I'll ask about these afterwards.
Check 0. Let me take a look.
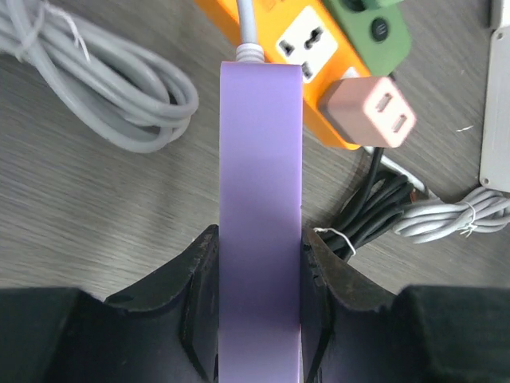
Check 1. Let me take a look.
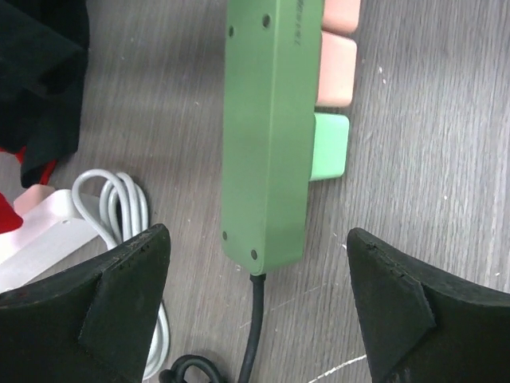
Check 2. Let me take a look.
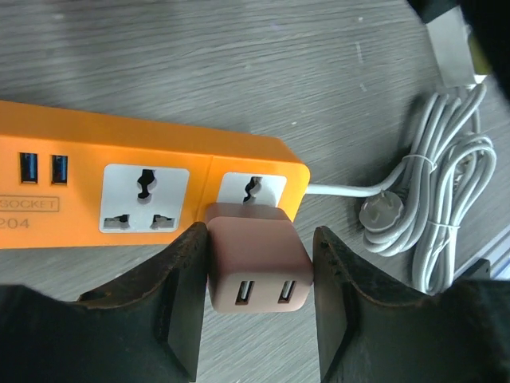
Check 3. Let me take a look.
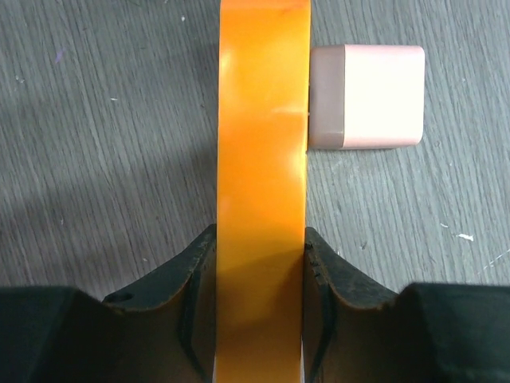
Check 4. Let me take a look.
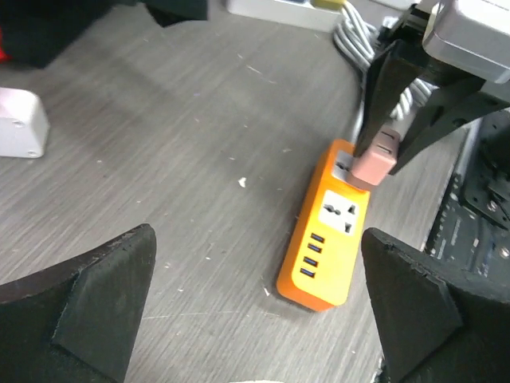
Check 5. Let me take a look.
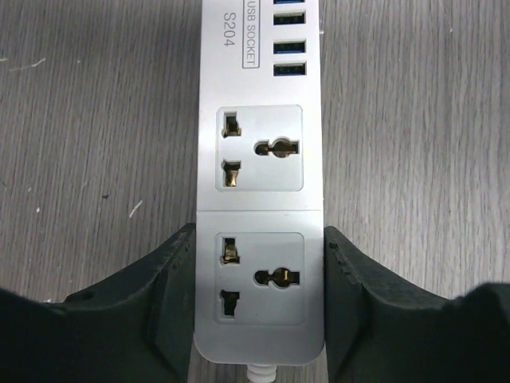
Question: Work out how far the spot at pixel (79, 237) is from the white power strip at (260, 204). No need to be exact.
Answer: 10 cm

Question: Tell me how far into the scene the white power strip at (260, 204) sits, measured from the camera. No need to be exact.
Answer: 13 cm

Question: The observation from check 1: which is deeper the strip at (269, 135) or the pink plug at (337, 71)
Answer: the pink plug

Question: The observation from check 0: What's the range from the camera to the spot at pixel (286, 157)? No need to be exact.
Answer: 12 cm

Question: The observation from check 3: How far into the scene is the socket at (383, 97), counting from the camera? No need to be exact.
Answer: 13 cm

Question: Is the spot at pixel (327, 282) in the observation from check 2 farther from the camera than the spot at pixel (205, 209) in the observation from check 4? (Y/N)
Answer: N

